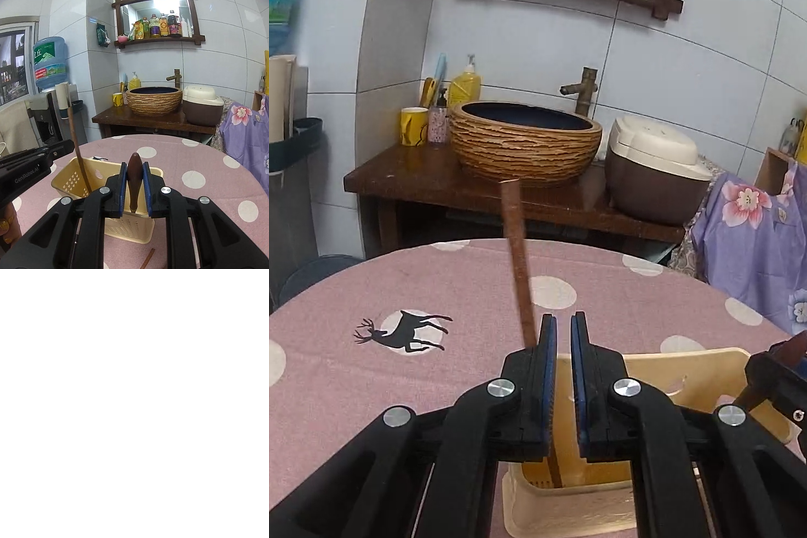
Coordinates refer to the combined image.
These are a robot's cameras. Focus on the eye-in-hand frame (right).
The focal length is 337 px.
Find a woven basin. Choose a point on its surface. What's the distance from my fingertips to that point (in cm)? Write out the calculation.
Where the fingertips would meet: pixel (563, 324), depth ≈ 13.1 cm
Woven basin: pixel (525, 140), depth ≈ 66.6 cm
Ahead = object depth - fingertip depth = 66.6 - 13.1 = 53.5 cm
Right of the fingertips ≈ -7.9 cm
Down from the fingertips ≈ -23.2 cm
Total distance = √(ahead² + right² + down²) = √(53.5² + (-7.9)² + (-23.2)²) = 58.8 cm
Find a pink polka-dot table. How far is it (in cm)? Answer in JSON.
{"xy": [344, 363], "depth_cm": 27.0}
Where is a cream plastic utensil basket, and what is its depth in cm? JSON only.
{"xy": [672, 365], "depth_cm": 17.5}
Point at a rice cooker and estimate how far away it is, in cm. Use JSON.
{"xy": [653, 168], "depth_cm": 63.9}
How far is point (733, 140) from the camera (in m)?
1.105
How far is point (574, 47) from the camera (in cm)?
94.9
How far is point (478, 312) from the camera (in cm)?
38.5
